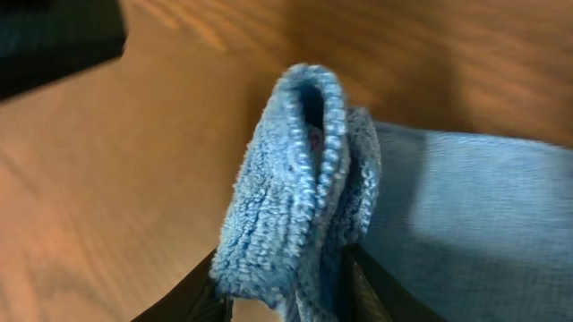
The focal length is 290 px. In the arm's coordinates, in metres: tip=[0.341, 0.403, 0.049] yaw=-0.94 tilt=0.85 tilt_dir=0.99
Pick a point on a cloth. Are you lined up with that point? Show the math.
Cloth: at (301, 208)
Going straight down, the gripper lands at: (283, 266)
Error right in the image ≈ 0.011 m
Error up in the image ≈ 0.015 m
Image right, in the arm's axes = (cos(yaw), sin(yaw)) = (cos(-0.94), sin(-0.94)) = (0.590, -0.808)
Image up, in the arm's axes = (-sin(yaw), cos(yaw)) = (0.808, 0.590)
Move = error right · image right + error up · image up = 0.011 · (0.590, -0.808) + 0.015 · (0.808, 0.590) = (0.019, 0.000) m
Target = tip + move = (0.341, 0.403) + (0.019, 0.000) = (0.360, 0.403) m
Length of the move = √(0.019² + 0.000²) = 0.019 m
Lined up (within 0.02 m)? 0.019 < 0.02, so yes
